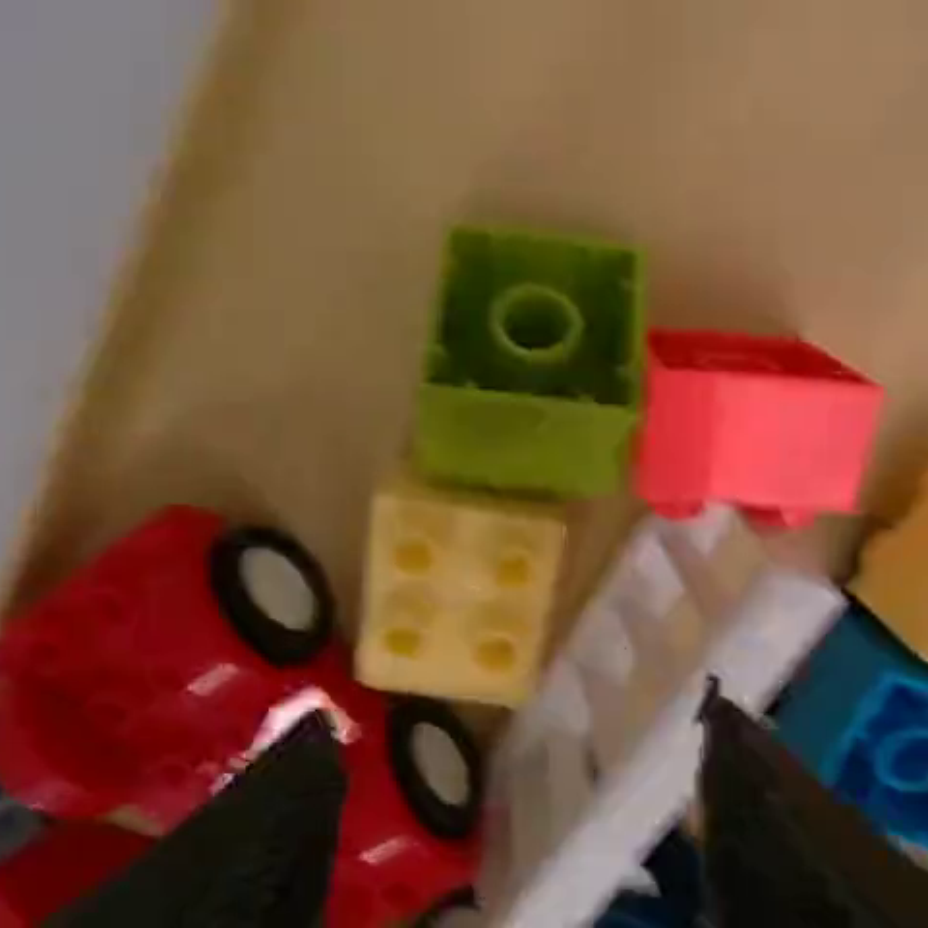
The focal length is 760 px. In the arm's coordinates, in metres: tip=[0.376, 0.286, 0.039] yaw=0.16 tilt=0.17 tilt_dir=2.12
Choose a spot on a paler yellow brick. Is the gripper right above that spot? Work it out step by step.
Paler yellow brick: at (463, 590)
Going straight down, the gripper lands at: (534, 610)
Gap right in the picture ≈ -0.013 m
Gap up in the picture ≈ 0.004 m
Picture right, in the arm's axes = (cos(yaw), sin(yaw)) = (cos(0.16), sin(0.16)) = (0.987, 0.159)
Picture up, in the arm's axes = (-sin(yaw), cos(yaw)) = (-0.159, 0.987)
Move = gap right × picture right + gap up × picture up = -0.013 × (0.987, 0.159) + 0.004 × (-0.159, 0.987) = (-0.013, 0.002) m
Goal = tip + move = (0.376, 0.286) + (-0.013, 0.002) = (0.363, 0.288) m
Distance to move = √((-0.013)² + 0.002²) = 0.013 m
Lined up (within 0.02 m)? 0.013 < 0.02, so yes
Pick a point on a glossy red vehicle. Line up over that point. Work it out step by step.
Glossy red vehicle: at (308, 696)
Going straight down, the gripper lands at: (534, 610)
Gap right in the picture ≈ -0.040 m
Gap up in the picture ≈ -0.016 m
Picture right, in the arm's axes = (cos(yaw), sin(yaw)) = (cos(0.16), sin(0.16)) = (0.987, 0.159)
Picture up, in the arm's axes = (-sin(yaw), cos(yaw)) = (-0.159, 0.987)
Move = gap right × picture right + gap up × picture up = -0.040 × (0.987, 0.159) + (-0.016) × (-0.159, 0.987) = (-0.037, -0.022) m
Goal = tip + move = (0.376, 0.286) + (-0.037, -0.022) = (0.339, 0.264) m
Distance to move = √((-0.037)² + (-0.022)²) = 0.043 m
Lined up before moving (within 0.02 m)? 0.043 ≥ 0.02, so no
